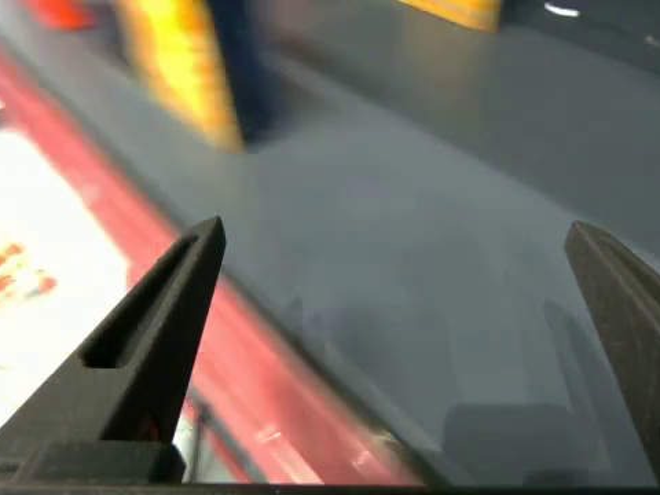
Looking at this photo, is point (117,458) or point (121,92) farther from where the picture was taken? Point (121,92)
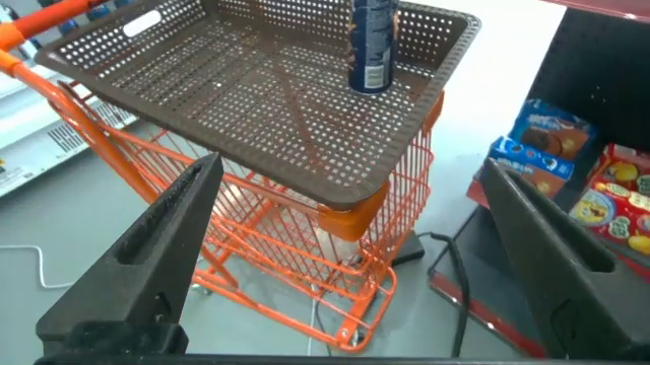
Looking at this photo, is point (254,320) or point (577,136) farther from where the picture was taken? Point (254,320)
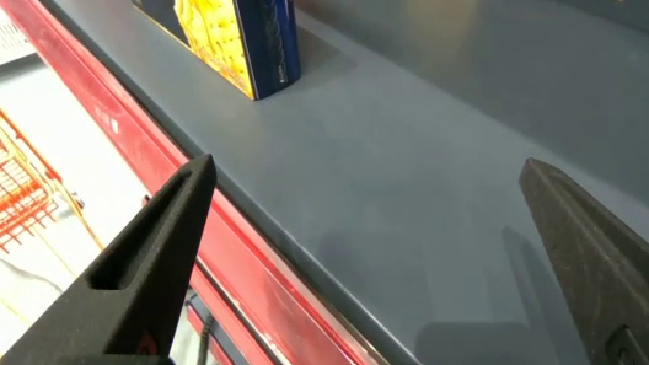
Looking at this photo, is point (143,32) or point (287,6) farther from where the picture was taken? Point (143,32)
